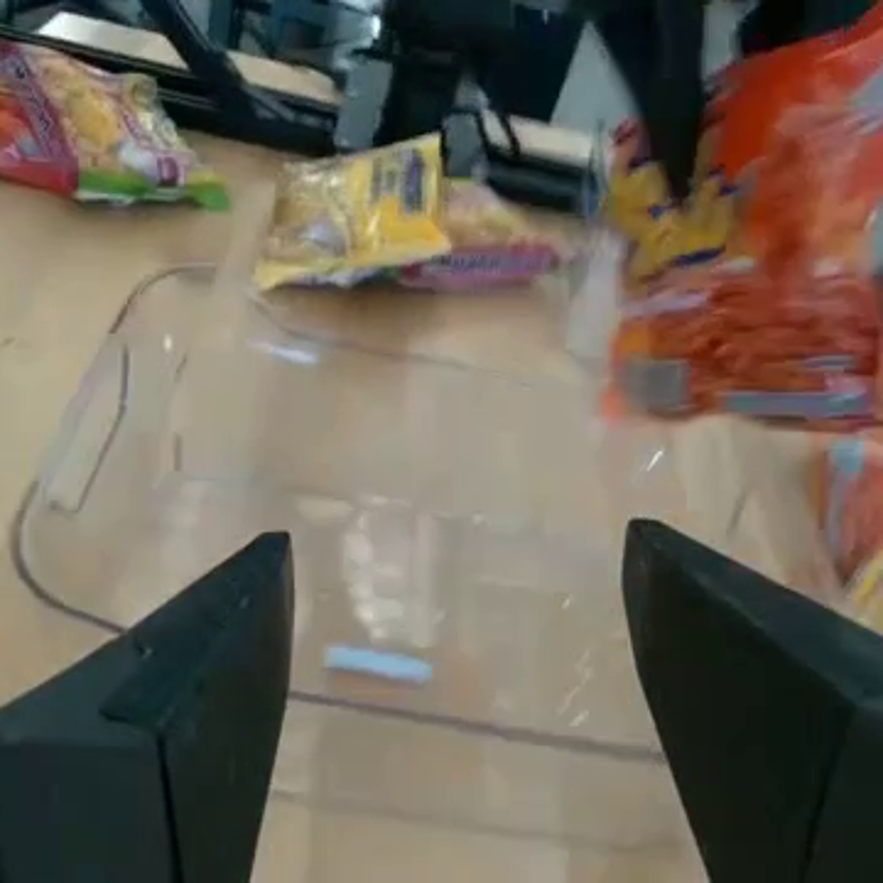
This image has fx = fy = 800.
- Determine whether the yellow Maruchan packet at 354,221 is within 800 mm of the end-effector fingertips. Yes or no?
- yes
